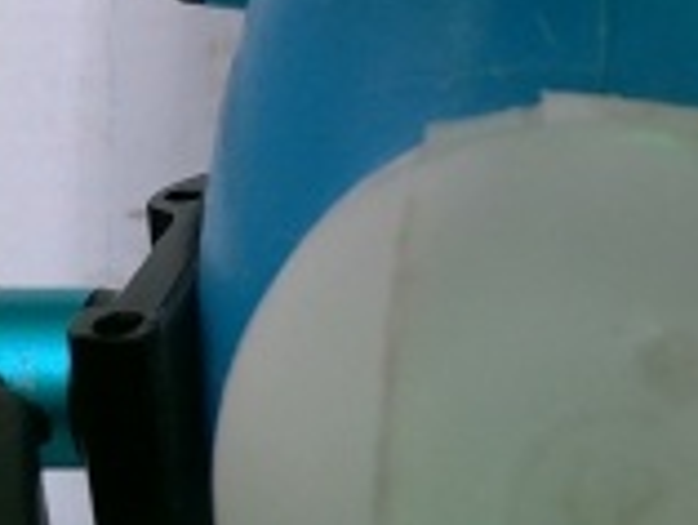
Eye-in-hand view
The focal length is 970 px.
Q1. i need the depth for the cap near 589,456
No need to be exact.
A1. Around 5 cm.

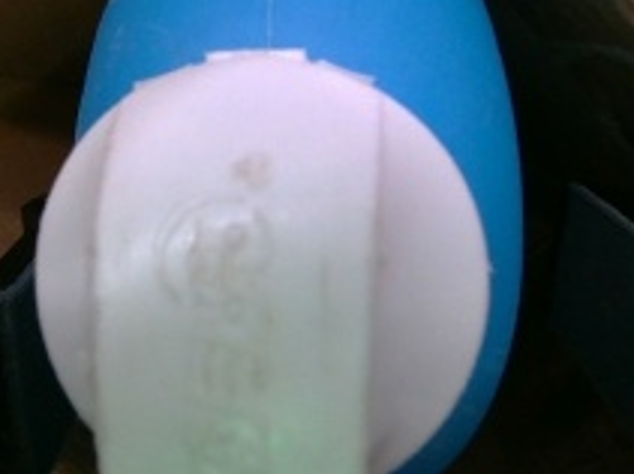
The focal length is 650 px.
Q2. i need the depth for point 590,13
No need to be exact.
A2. Around 8 cm.

